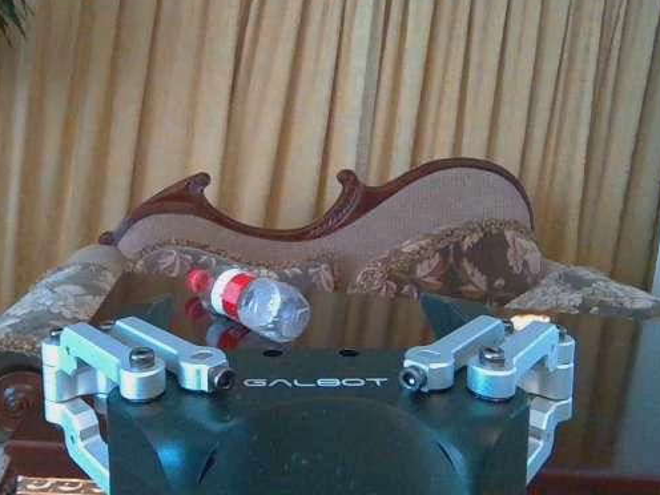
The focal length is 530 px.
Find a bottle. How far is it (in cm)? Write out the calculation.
Pixel: (272, 308)
Opposite edges: (237, 320), (259, 276)
Size in pixels = sqrt((259 - 237)^2 + (320 - 276)^2) = 49 px
Actual size: about 5.8 cm
Distance from the camera = focal length * actual size / size in pixels = 530 * 5.8 / 49 = 62.7 cm
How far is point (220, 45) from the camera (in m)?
2.426
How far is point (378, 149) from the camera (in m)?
2.615
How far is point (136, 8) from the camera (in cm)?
238.4
